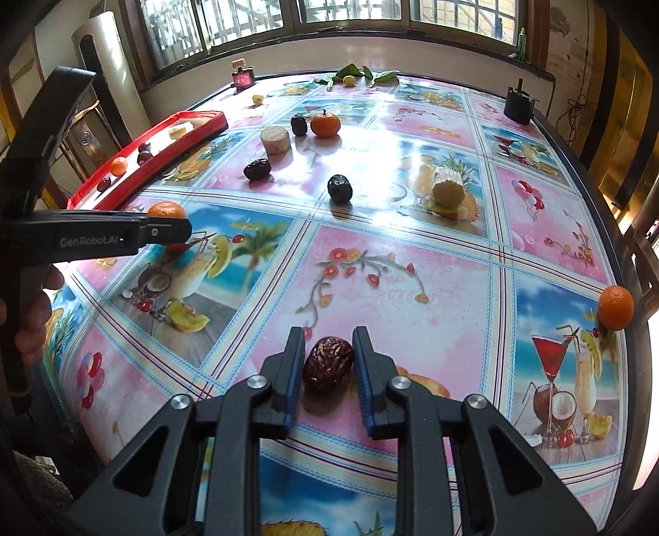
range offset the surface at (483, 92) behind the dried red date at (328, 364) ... 11 inches.
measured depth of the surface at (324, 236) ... 7 inches.
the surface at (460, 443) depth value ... 2 inches.
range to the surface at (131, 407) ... 4 inches.
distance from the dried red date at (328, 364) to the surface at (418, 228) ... 5 inches.
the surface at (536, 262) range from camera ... 5 inches.
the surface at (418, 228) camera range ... 7 inches.
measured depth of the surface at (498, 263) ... 6 inches.
